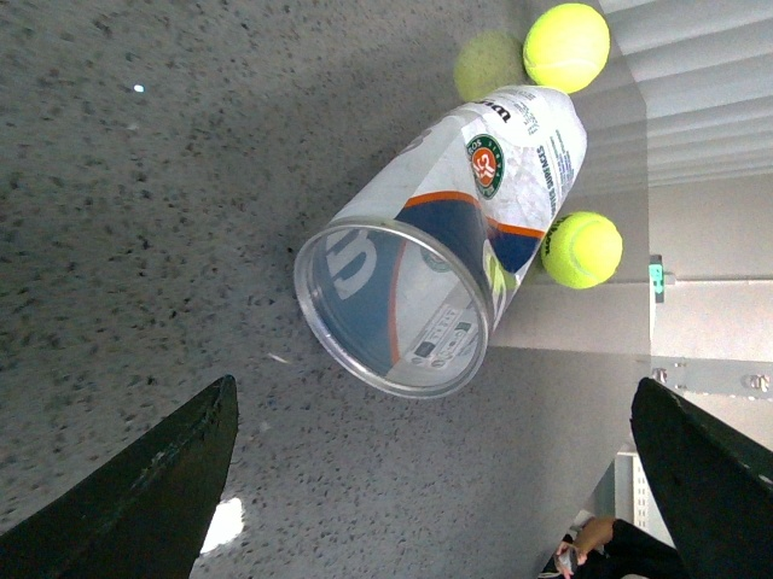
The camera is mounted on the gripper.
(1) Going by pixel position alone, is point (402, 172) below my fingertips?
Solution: No.
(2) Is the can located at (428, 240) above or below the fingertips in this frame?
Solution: Above.
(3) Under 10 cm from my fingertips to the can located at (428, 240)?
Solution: Yes.
